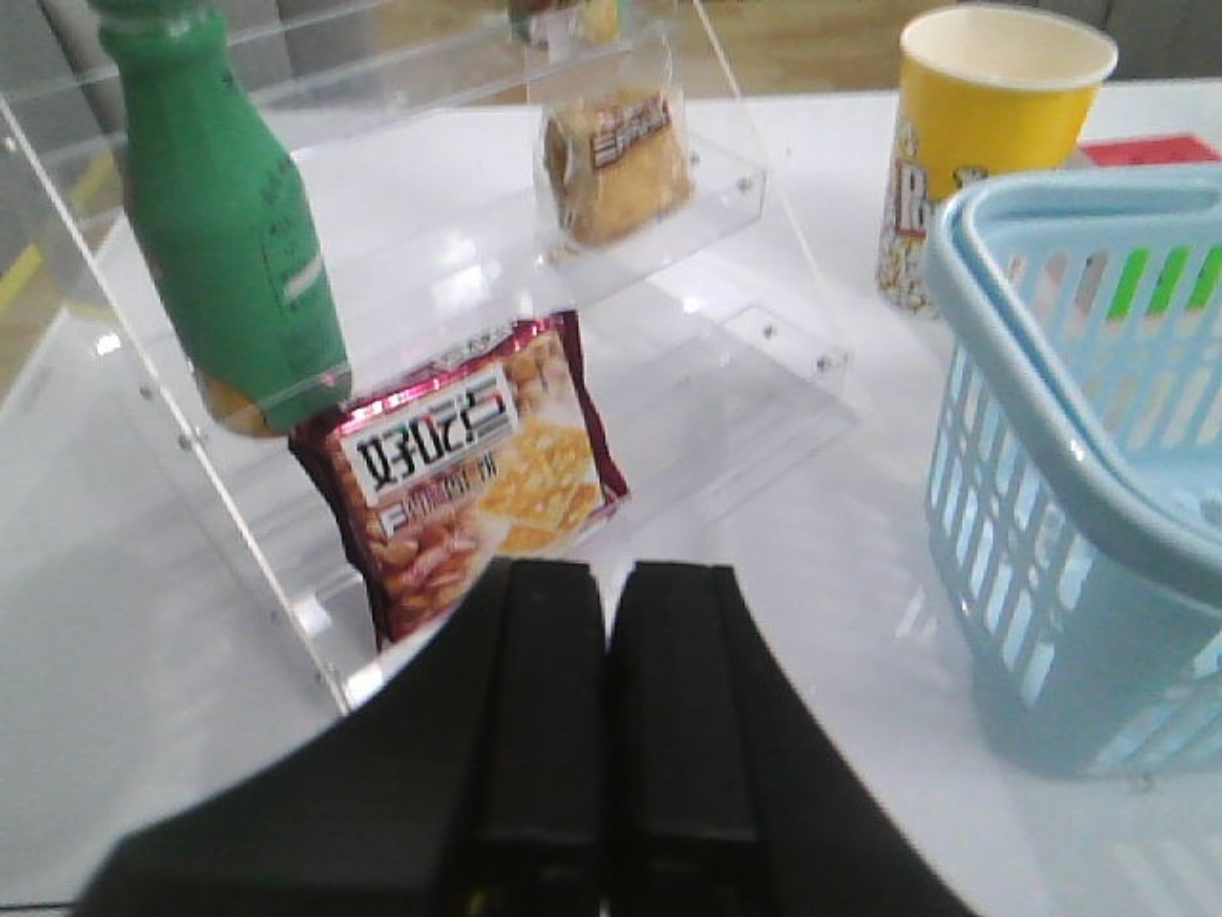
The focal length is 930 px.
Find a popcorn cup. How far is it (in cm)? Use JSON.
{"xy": [999, 81], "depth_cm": 51.3}
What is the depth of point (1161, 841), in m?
0.38
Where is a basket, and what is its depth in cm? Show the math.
Pixel: (1075, 281)
Opposite edges: (1073, 172), (1073, 772)
Size in the image = 772 − 172 = 600 px
Real size ≈ 25.5 cm
Distance from the camera = focal length × real size ÷ size in the image = 930 × 25.5 ÷ 600 = 39.5 cm
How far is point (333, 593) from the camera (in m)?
0.48
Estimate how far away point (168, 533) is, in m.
0.51
